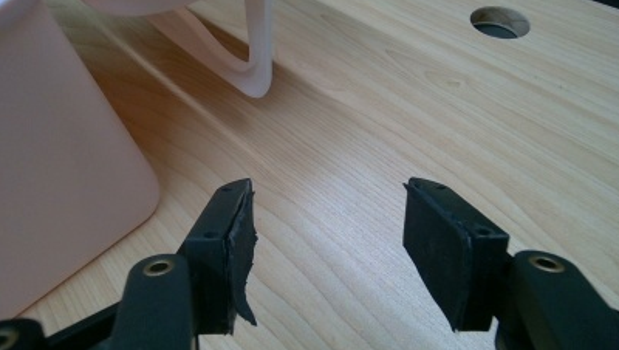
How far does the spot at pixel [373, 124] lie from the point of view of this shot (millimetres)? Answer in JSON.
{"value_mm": 234}
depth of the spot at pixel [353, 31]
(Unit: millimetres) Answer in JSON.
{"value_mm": 295}
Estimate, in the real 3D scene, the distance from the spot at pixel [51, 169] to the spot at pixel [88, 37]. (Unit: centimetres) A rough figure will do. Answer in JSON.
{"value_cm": 23}
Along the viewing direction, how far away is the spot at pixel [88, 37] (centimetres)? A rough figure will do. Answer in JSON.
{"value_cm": 30}
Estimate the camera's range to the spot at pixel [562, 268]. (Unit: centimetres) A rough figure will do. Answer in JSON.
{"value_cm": 7}
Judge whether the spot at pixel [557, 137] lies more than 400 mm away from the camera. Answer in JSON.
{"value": false}
